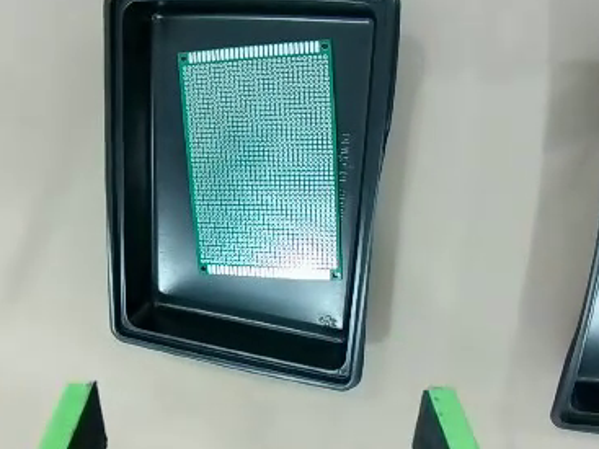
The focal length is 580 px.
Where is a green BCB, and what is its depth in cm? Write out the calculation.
Location: (260, 160)
Edge pixels: (254, 46), (271, 277)
Apparent span = √((271 - 254)² + (277 - 46)²) = 232 px
True span ≈ 12.0 cm
Depth = focal length × true span / apparent span = 580 × 12.0 / 232 = 30.0 cm
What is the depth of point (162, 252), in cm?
32.8
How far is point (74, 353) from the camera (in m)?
0.377
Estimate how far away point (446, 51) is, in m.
0.248
